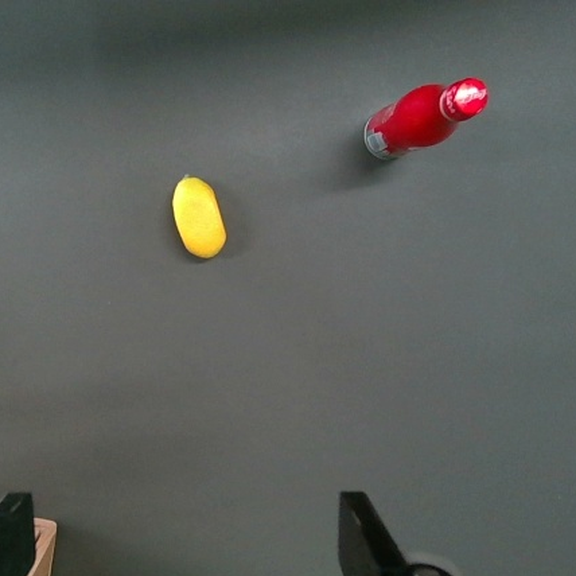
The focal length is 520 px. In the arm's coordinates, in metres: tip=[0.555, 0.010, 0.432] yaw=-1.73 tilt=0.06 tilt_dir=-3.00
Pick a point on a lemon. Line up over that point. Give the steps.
Lemon: pixel (199, 225)
Spot straight below the gripper: (199, 298)
Gap right in the image ≈ 0.003 m
Gap up in the image ≈ 0.082 m
Image right, in the arm's axes = (cos(yaw), sin(yaw)) = (cos(-1.73), sin(-1.73)) = (-0.159, -0.987)
Image up, in the arm's axes = (-sin(yaw), cos(yaw)) = (0.987, -0.159)
Move = gap right × image right + gap up × image up = 0.003 × (-0.159, -0.987) + 0.082 × (0.987, -0.159) = (0.080, -0.016) m
Goal = tip + move = (0.555, 0.010) + (0.080, -0.016) = (0.635, -0.006) m
Distance to move = √(0.080² + (-0.016)²) = 0.082 m
Lined up before the move (within 0.02 m)? 0.082 ≥ 0.02, so no
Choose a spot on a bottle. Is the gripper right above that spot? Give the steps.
Bottle: pixel (427, 115)
Spot straight below the gripper: (199, 298)
Gap right in the image ≈ 0.191 m
Gap up in the image ≈ 0.165 m
Image right, in the arm's axes = (cos(yaw), sin(yaw)) = (cos(-1.73), sin(-1.73)) = (-0.159, -0.987)
Image up, in the arm's axes = (-sin(yaw), cos(yaw)) = (0.987, -0.159)
Move = gap right × image right + gap up × image up = 0.191 × (-0.159, -0.987) + 0.165 × (0.987, -0.159) = (0.132, -0.215) m
Goal = tip + move = (0.555, 0.010) + (0.132, -0.215) = (0.687, -0.205) m
Distance to move = √(0.132² + (-0.215)²) = 0.252 m
Lined up (within 0.02 m)? 0.252 ≥ 0.02, so no
